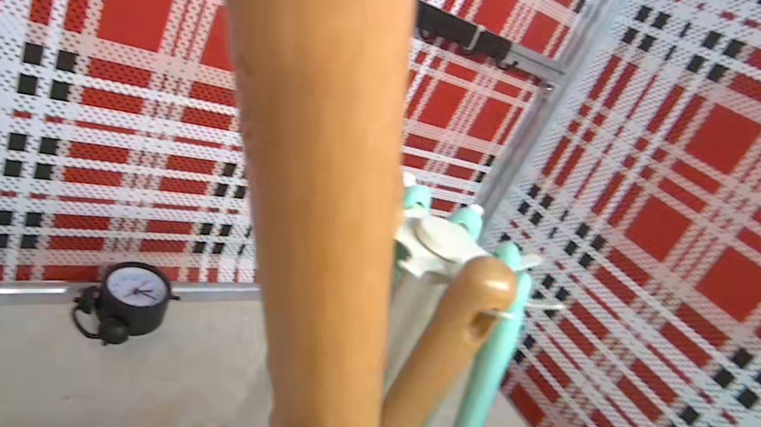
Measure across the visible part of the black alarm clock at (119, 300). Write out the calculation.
True size ~ 8.3 cm
Opposite edges: (102, 279), (147, 333)
Apparent size = sqrt((147 - 102)**2 + (333 - 279)**2) = 70 px
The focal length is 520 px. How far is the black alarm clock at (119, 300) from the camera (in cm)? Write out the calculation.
Distance from the camera = focal length * true size / apparent size = 520 * 8.3 / 70 = 61.7 cm
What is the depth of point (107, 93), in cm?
58.9
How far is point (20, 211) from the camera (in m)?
0.62
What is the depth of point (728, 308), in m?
0.68
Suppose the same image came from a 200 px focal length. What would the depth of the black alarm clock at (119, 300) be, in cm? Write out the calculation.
Distance from the camera = focal length * true size / apparent size = 200 * 8.3 / 70 = 23.7 cm
